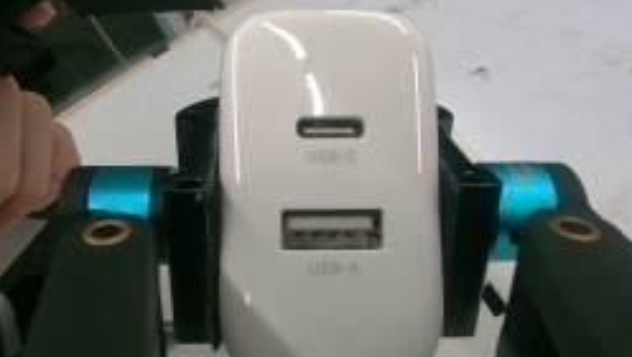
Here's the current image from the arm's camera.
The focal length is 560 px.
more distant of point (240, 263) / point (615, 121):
Point (615, 121).
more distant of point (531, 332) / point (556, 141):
Point (556, 141).
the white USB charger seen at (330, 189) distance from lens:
3.5in.
